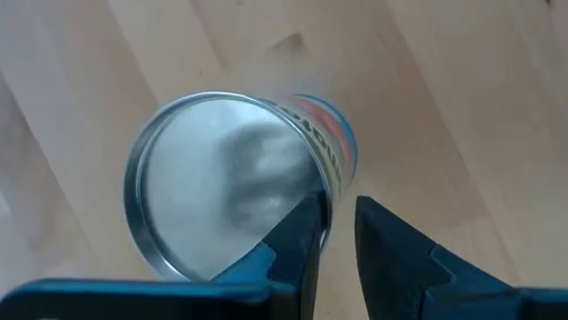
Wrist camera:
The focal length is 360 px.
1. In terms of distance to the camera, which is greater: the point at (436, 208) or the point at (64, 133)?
point at (64, 133)
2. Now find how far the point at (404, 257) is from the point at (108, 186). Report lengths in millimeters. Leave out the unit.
215
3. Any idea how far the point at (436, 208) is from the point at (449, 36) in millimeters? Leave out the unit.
87
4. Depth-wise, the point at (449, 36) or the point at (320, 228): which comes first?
point at (320, 228)
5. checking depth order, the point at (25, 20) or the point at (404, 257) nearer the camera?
point at (404, 257)
